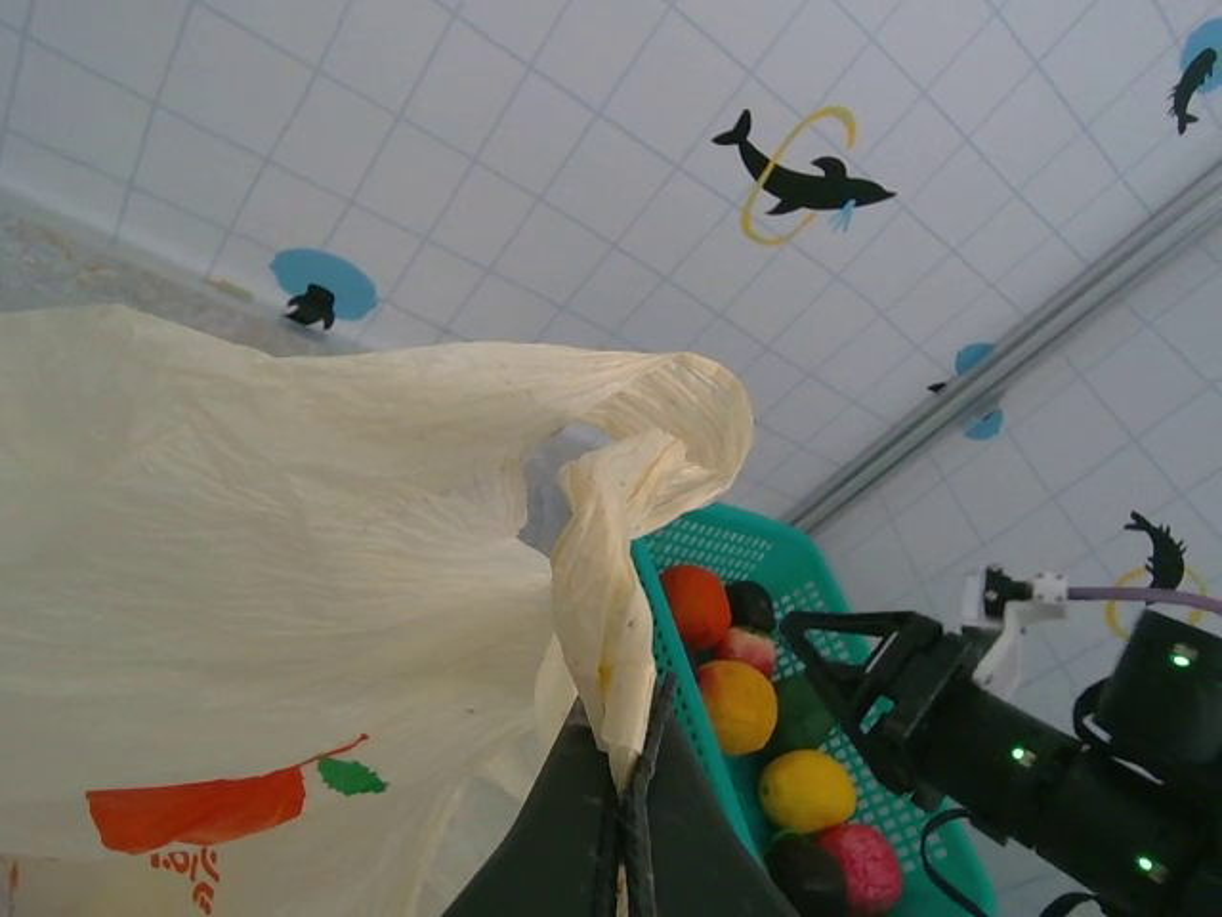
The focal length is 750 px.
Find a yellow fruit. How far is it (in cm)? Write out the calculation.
Position in the image: (808, 793)
Opposite edges: (761, 806), (850, 776)
Apparent size = sqrt((850 - 761)**2 + (806 - 776)**2) = 94 px
Physical size ~ 7.5 cm
Distance from the camera = focal length * physical size / apparent size = 750 * 7.5 / 94 = 59.8 cm
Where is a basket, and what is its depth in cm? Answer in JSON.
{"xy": [736, 543], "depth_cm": 70.2}
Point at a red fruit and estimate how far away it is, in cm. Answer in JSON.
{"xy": [863, 851], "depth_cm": 55.2}
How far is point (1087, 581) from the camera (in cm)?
69.2
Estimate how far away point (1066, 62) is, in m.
0.609
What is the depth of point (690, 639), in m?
0.622
